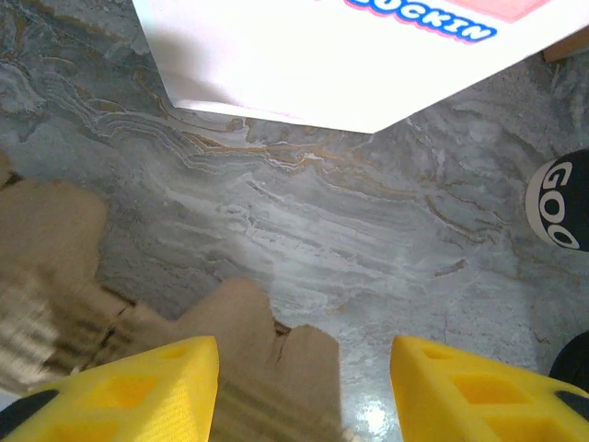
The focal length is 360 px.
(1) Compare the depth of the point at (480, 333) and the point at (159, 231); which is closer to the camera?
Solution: the point at (159, 231)
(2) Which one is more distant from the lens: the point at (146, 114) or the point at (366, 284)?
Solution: the point at (366, 284)
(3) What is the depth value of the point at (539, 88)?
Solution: 0.245 m
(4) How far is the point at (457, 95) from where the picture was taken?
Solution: 0.230 m
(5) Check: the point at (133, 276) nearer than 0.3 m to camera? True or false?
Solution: true
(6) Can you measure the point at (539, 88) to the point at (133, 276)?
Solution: 0.284 m
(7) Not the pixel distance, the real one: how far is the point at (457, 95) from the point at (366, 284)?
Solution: 0.134 m
